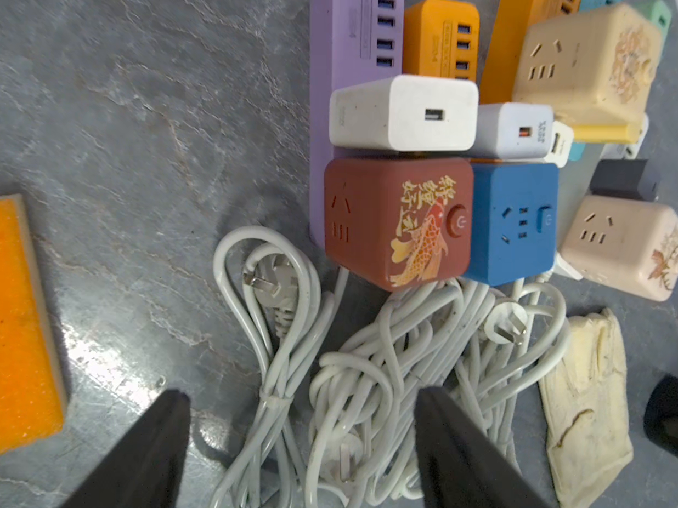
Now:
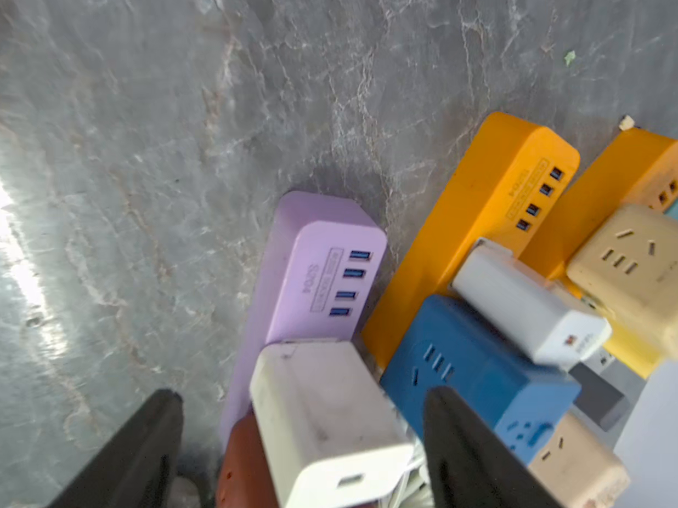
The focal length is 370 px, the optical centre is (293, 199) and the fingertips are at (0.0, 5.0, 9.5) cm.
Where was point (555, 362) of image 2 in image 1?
[524, 154]
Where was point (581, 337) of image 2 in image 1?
[535, 127]
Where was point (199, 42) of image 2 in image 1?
[152, 138]
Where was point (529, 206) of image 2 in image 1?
[456, 64]
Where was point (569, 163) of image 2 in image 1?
[468, 16]
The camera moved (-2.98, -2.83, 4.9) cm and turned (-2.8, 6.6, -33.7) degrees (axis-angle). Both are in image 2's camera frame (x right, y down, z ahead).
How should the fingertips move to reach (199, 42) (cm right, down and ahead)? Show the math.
Match in image 1: (152, 138)
Lens distortion: small, but non-square pixels can throw off triangulation
Estimated depth ≈ 14.7 cm
Right of the camera ≈ -3.8 cm
Down from the camera ≈ -5.8 cm
From the fingertips = (right, down, depth) - fingertips = (-3.8, -5.8, 14.7) - (0.0, 5.0, 9.5) = (-3.8, -10.8, 5.2) cm
Between the fingers? no
